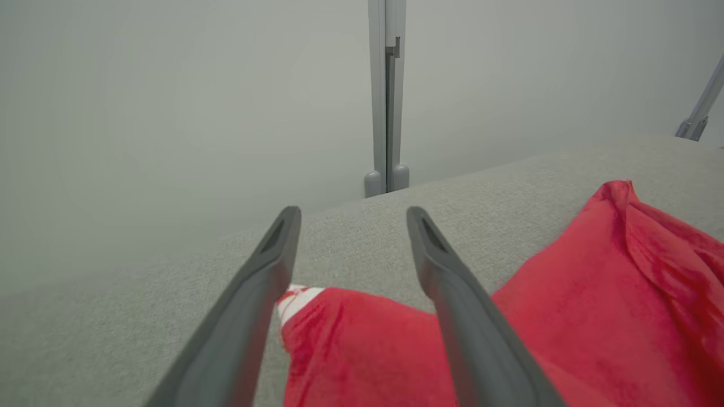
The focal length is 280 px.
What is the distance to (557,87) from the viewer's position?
0.635m

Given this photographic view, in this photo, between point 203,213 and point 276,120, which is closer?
point 276,120

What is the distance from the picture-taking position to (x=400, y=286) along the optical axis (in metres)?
0.208

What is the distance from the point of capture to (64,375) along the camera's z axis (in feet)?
0.556

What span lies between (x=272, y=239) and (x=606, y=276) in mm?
230

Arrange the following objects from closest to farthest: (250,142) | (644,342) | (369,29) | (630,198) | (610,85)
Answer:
(644,342) → (630,198) → (369,29) → (250,142) → (610,85)

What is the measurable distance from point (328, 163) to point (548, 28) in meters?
0.526

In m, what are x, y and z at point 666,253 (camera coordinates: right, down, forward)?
(0.220, 0.042, 0.189)

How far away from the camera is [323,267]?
0.769 ft

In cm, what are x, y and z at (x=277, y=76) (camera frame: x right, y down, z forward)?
(-13.8, -19.6, 45.1)

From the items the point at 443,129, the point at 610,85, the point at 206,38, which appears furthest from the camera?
the point at 610,85

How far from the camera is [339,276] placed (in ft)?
0.726

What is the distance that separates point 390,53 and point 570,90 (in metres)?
0.476

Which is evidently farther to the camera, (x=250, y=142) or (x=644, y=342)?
(x=250, y=142)

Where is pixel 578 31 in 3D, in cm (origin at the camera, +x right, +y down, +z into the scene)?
(46.4, -35.1, 57.1)

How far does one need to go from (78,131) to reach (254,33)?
0.310m

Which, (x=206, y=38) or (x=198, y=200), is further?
(x=198, y=200)

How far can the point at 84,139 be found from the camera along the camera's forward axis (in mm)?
413

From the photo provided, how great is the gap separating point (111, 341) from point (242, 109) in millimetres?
370

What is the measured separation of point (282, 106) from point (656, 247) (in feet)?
1.623

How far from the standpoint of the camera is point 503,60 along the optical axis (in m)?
0.558

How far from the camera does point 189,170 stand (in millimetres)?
489

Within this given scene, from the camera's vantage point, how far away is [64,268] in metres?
0.510
